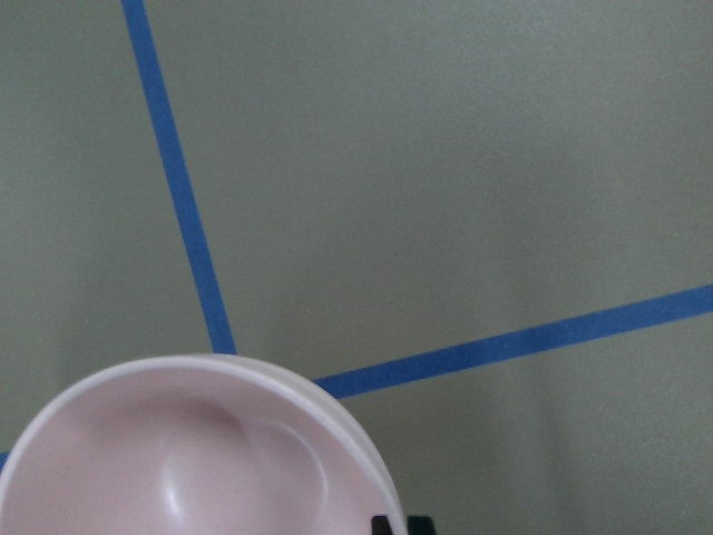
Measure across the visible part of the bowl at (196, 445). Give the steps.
Actual size: about 11.9 cm
Edge pixels: (17, 444), (372, 444)
Size in pixels = 372 - 17 = 355 px
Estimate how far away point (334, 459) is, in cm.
19.1
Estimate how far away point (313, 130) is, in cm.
21.4
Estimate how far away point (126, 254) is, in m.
0.226
